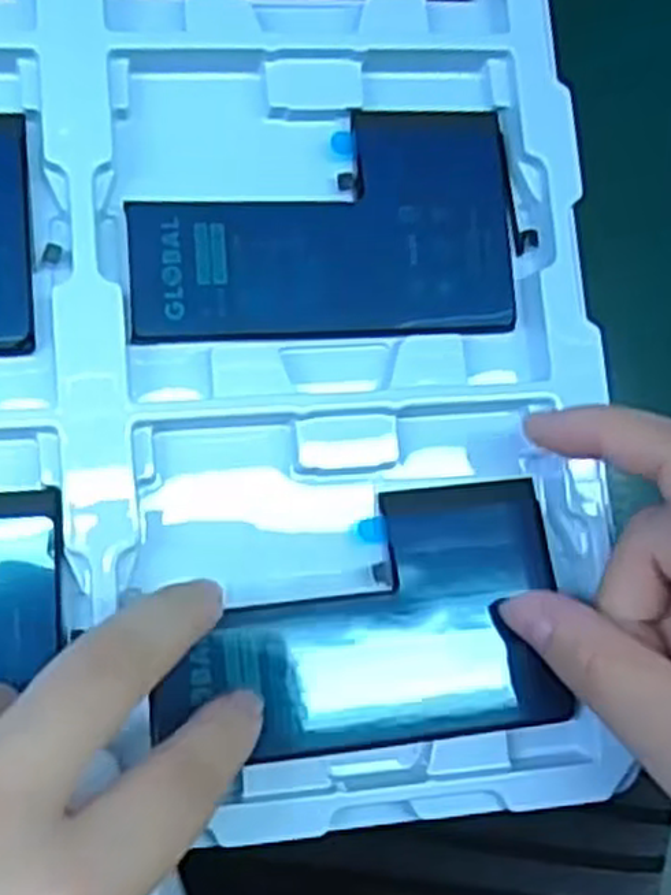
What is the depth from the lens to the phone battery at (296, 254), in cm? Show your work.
Opposite edges: (125, 227), (515, 215)
Real size across the view ~ 10.9 cm
Size in the image = sqrt((515 - 125)**2 + (227 - 215)**2) = 390 px
Focal length ~ 970 px
Distance = focal length * real size / size in the image = 970 * 10.9 / 390 = 27.1 cm
